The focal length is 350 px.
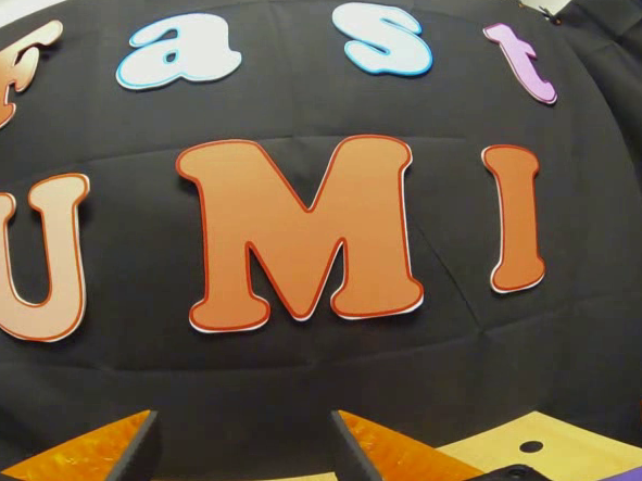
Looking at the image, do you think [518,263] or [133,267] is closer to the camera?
[133,267]

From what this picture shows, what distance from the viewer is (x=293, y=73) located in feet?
1.84

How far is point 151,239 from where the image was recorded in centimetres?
49.1

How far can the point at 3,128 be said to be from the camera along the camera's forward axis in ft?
1.49

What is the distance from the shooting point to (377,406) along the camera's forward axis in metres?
0.57

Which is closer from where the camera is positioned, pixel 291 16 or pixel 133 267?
pixel 133 267

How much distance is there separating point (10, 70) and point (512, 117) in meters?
1.12

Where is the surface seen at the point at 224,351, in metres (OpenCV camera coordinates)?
(-0.148, 0.200, 0.509)

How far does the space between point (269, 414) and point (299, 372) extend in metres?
0.11

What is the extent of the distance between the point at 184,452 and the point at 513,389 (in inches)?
27.98

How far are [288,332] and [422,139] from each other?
434 millimetres

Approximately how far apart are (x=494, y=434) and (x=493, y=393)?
174mm

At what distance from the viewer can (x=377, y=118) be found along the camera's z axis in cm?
56.3

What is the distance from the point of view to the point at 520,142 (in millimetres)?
622

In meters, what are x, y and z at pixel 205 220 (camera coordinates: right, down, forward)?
(-0.171, -0.035, 0.500)

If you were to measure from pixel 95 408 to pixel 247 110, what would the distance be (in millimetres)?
665

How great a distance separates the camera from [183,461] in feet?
1.66

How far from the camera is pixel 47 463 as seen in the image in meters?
0.06

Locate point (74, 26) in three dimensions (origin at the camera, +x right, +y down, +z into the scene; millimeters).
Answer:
(-518, -604, 511)

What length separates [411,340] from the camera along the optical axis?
1.814 feet

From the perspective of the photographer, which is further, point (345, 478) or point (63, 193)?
point (63, 193)
